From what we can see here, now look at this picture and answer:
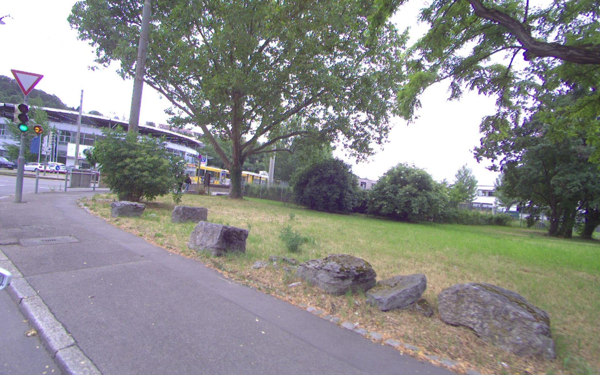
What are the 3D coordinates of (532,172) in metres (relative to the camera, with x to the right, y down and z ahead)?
(16.24, -1.56, 21.72)

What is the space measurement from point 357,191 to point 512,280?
17516 mm

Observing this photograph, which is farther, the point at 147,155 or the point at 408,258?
the point at 147,155

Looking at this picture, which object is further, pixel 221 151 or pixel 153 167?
pixel 221 151

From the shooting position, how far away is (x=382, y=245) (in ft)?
29.6

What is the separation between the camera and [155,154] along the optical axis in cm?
1156

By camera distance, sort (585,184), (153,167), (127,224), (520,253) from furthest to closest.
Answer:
(585,184) → (153,167) → (520,253) → (127,224)

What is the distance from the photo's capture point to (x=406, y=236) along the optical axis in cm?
1165

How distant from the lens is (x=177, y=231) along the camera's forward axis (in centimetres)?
705

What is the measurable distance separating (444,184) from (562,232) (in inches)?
383

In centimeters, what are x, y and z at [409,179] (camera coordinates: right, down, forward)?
(732, -109, 2090)

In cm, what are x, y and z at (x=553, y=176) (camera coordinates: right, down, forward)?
(1972, -150, 2412)

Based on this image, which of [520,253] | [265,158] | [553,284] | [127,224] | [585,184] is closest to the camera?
[553,284]

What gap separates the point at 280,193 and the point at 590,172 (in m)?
23.8

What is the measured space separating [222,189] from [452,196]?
33.0m

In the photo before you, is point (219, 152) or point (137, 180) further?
point (219, 152)

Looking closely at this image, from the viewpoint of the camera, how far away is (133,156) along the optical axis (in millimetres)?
10948

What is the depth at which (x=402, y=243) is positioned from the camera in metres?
9.70

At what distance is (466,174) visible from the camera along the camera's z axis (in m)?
58.6

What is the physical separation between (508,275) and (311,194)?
16924 mm

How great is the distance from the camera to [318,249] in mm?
7583

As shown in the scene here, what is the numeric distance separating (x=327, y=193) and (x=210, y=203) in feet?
29.2

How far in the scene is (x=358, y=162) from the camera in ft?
77.6
